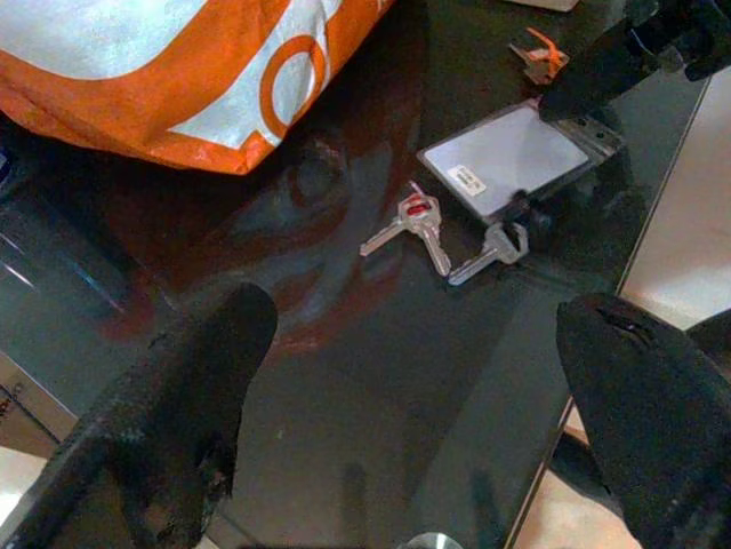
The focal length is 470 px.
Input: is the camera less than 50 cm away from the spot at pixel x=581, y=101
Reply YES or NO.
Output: YES
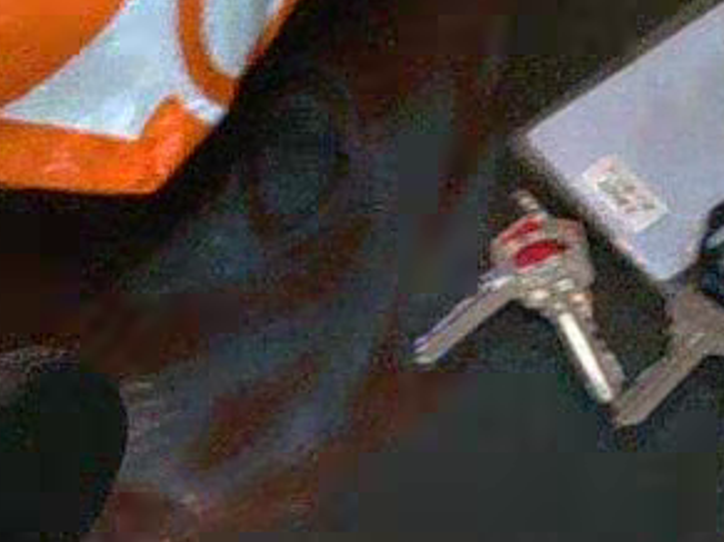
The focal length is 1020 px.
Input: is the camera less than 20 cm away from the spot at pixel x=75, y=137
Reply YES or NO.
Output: NO
